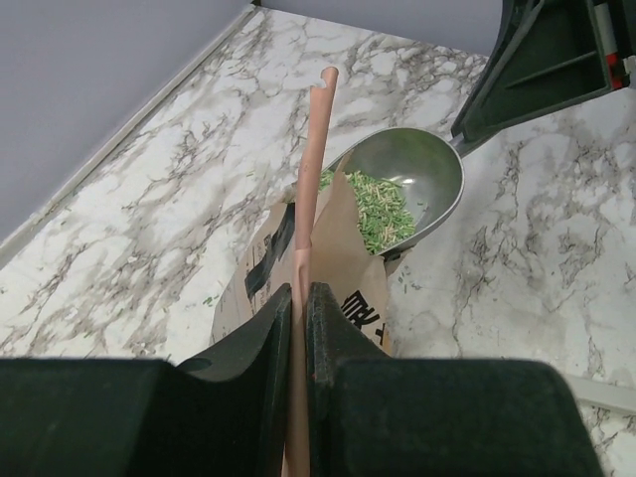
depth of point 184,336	406 millimeters
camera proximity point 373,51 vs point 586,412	point 586,412
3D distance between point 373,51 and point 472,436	670 millimeters
